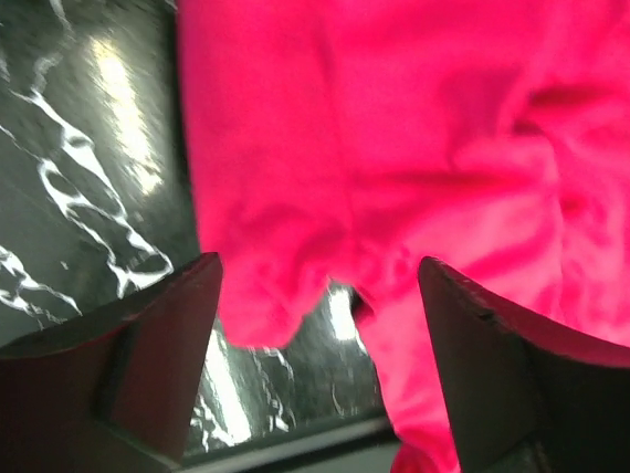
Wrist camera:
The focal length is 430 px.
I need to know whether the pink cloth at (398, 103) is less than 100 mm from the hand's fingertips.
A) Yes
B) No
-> A
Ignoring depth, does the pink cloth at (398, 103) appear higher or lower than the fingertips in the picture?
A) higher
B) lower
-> A
